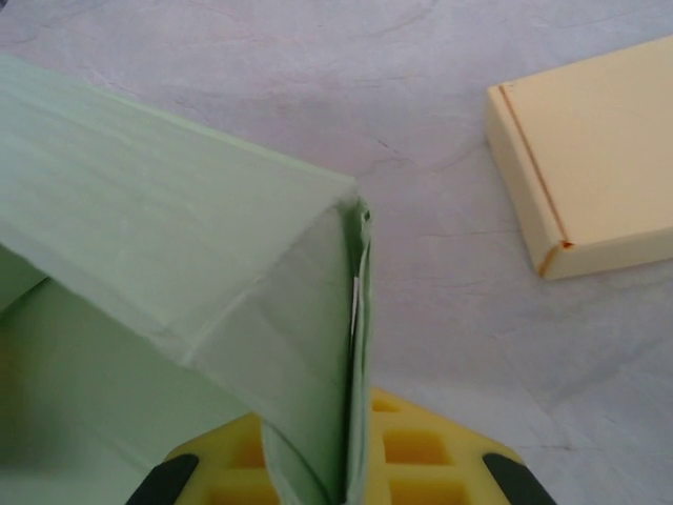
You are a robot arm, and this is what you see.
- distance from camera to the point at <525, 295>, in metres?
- 0.218 metres
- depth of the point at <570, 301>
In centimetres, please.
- 21.1 centimetres
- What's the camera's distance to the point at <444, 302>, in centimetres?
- 22.8 centimetres
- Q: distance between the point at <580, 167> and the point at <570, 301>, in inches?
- 2.7 inches
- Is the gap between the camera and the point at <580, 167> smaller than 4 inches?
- Nope
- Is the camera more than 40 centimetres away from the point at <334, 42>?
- Nope
